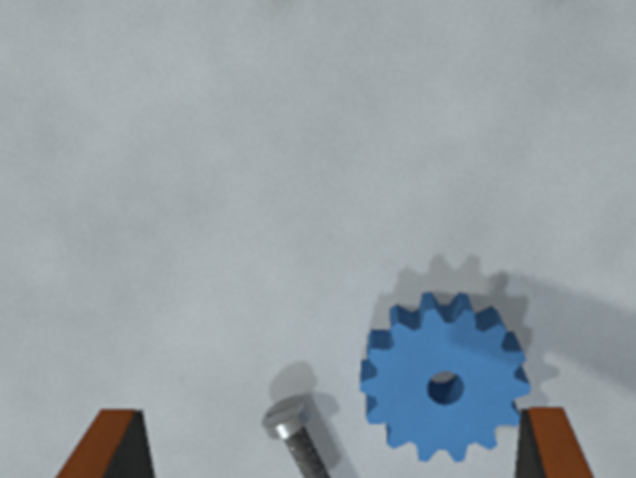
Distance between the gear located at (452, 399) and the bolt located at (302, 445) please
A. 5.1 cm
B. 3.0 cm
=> A. 5.1 cm
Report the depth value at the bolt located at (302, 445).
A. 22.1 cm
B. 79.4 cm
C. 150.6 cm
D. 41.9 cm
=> A. 22.1 cm
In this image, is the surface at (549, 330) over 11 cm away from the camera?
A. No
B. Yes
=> B. Yes
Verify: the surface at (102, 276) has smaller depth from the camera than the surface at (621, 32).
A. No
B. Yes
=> A. No
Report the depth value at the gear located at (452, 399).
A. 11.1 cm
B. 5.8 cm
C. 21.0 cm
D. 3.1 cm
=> C. 21.0 cm
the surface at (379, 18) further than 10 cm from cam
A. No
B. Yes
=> B. Yes
